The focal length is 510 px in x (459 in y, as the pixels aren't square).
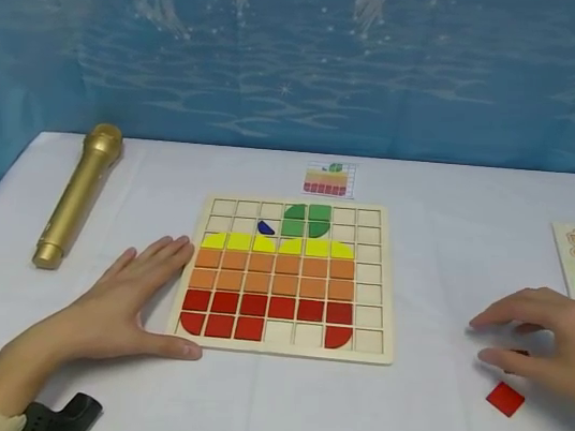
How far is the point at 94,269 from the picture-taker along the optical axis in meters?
0.552

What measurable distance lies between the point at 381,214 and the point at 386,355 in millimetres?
194

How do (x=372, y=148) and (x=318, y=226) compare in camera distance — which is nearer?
(x=318, y=226)

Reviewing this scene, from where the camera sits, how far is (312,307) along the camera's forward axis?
1.707 feet

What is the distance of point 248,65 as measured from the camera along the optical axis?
59.0cm

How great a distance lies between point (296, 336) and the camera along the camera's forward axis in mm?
500

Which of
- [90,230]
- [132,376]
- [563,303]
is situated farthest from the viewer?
[90,230]

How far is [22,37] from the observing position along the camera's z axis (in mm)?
586

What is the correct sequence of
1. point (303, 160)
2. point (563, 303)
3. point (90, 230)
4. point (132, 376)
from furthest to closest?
point (303, 160)
point (90, 230)
point (132, 376)
point (563, 303)

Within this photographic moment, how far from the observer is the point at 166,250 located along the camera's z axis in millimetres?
563

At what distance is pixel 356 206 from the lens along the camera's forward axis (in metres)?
0.619

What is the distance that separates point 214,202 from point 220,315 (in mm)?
173

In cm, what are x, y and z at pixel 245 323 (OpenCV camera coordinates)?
(-4.2, 11.9, 50.7)

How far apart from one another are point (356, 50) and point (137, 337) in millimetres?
402

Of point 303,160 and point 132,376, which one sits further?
point 303,160

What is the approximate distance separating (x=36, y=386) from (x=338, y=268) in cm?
30.7

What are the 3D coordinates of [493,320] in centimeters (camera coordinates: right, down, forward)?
(19.0, 10.8, 47.4)

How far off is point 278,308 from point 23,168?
406 millimetres

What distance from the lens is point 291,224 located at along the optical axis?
1.963 feet

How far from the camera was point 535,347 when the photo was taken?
1.592ft

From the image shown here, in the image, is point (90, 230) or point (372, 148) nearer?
point (90, 230)

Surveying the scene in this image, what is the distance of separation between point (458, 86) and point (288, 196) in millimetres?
246

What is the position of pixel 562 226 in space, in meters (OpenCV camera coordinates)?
(0.321, 0.014, 0.598)
